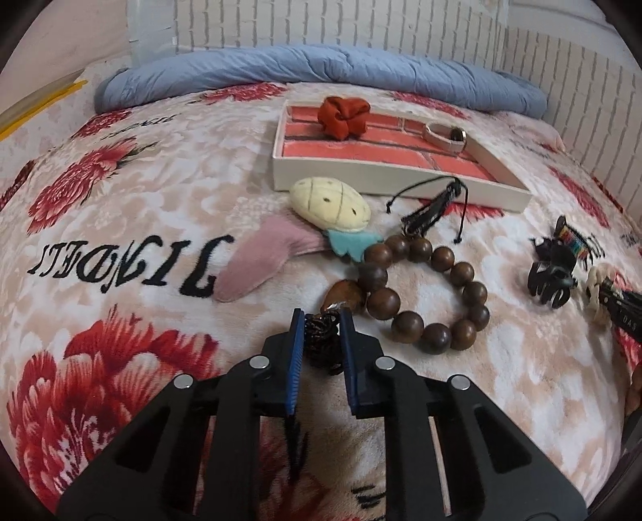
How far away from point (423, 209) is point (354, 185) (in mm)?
79

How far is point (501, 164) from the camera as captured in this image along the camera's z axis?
0.947 feet

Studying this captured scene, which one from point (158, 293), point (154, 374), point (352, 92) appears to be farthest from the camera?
point (352, 92)

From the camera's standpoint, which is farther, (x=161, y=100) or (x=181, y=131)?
(x=161, y=100)

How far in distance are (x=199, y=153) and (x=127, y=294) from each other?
0.725ft

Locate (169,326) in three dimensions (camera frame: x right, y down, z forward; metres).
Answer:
(-0.092, 0.043, 0.126)

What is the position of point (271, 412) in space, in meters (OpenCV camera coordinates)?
(-0.015, 0.046, 0.061)

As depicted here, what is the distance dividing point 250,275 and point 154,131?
0.438m

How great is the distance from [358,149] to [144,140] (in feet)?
1.226

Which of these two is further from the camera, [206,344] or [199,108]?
[199,108]

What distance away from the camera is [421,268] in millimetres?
176

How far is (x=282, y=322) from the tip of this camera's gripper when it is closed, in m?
0.024

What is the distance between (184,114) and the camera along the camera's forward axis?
431 mm

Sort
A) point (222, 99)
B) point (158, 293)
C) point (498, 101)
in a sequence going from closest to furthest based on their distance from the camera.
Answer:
point (158, 293)
point (222, 99)
point (498, 101)

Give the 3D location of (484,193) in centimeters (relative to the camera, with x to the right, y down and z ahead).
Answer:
(18.6, -7.0, 23.1)

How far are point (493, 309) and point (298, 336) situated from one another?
0.150 meters

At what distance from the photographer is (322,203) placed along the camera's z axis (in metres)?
0.162

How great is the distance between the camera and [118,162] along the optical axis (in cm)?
27.3

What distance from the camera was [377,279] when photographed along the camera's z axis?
5.64 inches

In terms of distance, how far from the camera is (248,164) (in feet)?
0.832

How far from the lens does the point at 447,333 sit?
0.405 ft

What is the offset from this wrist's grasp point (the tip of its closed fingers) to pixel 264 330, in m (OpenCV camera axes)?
(-0.032, 0.008, 0.004)

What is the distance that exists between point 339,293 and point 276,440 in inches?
3.55

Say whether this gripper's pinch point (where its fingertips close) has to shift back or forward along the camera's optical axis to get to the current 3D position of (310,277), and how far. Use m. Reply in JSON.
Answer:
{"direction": "forward", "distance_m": 0.032}

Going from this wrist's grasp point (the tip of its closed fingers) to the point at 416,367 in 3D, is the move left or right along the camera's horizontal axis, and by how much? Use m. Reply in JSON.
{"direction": "right", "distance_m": 0.054}

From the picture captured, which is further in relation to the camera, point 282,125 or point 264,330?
point 282,125

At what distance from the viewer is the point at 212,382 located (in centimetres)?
6.7
